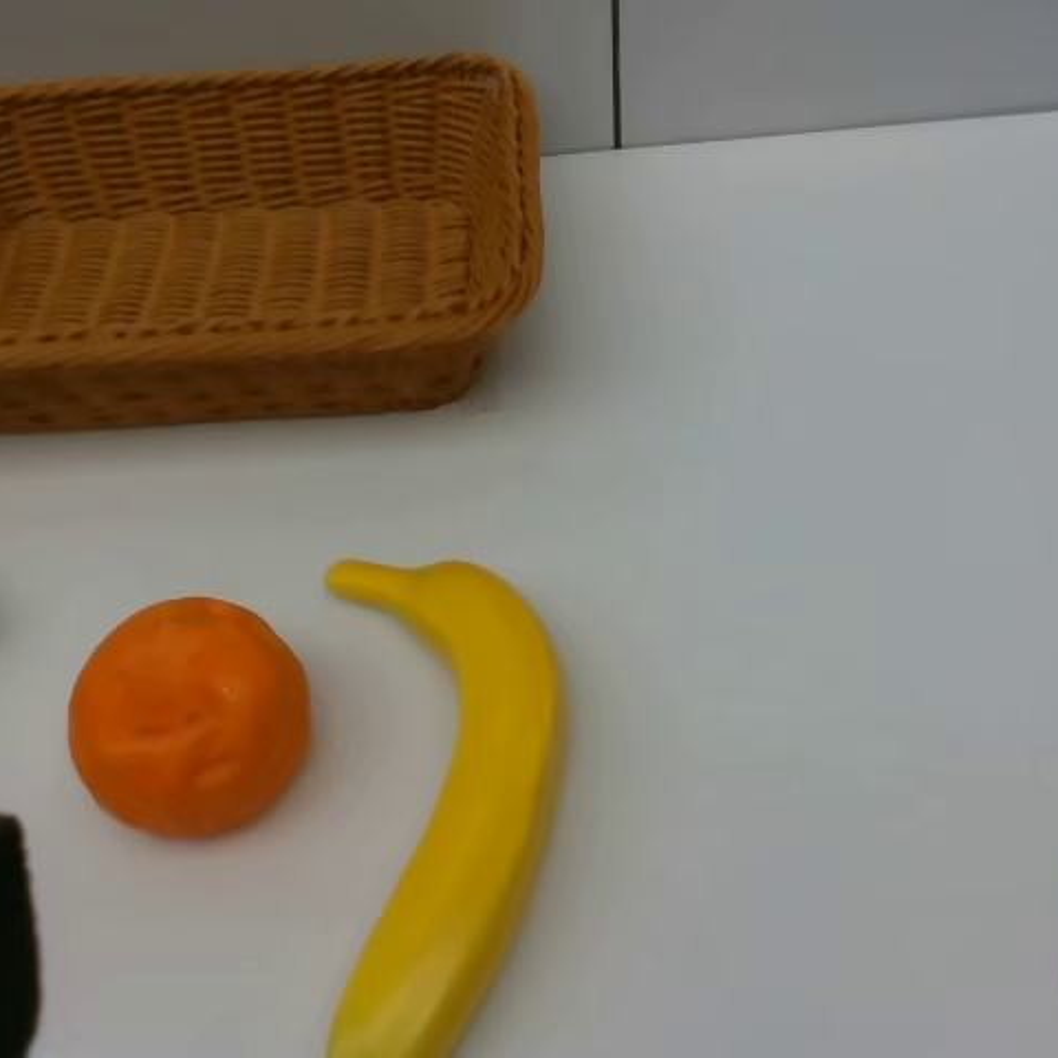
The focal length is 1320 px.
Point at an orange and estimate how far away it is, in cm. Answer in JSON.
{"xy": [192, 717], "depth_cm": 39.6}
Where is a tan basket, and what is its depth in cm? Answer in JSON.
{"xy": [73, 254], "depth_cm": 61.7}
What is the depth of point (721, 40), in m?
0.636
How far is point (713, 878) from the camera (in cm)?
40.1
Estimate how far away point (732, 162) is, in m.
0.663
